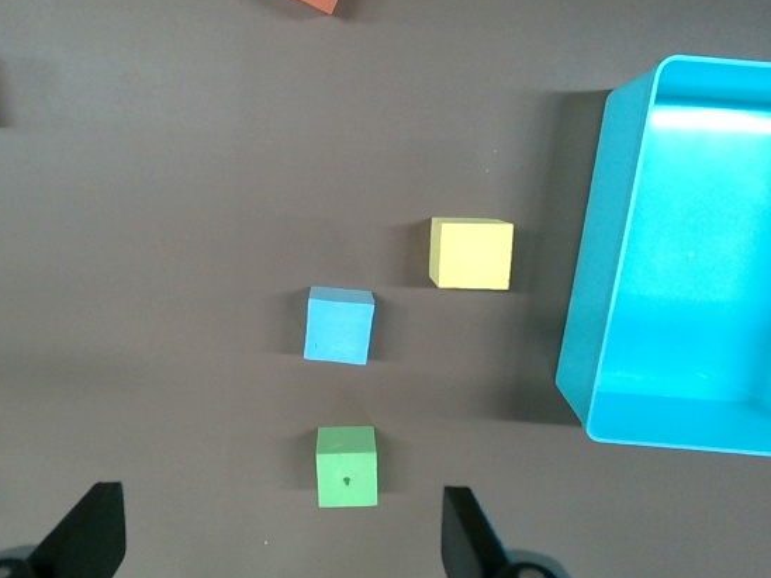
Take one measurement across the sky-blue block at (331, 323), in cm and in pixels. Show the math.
Real span ≈ 5.9 cm
Endpoints: (307, 321), (370, 328)
Span in pixels = √((370 − 307)² + (328 − 321)²) = 63 px
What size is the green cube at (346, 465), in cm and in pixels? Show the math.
Real span ≈ 8.0 cm
Endpoints: (345, 426), (348, 505)
Span in pixels = √((348 − 345)² + (505 − 426)²) = 79 px
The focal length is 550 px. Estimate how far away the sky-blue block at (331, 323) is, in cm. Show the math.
Depth = focal length × real span / span in pixels = 550 × 5.9 / 63 = 51.5 cm
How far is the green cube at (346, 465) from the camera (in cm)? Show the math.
Depth = focal length × real span / span in pixels = 550 × 8.0 / 79 = 55.7 cm
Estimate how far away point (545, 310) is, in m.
0.555
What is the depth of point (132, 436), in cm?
60.5
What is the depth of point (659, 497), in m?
0.600
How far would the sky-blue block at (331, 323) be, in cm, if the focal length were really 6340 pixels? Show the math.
Depth = focal length × real span / span in pixels = 6340 × 5.9 / 63 = 593.7 cm
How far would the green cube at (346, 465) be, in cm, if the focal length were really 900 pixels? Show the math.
Depth = focal length × real span / span in pixels = 900 × 8.0 / 79 = 91.1 cm
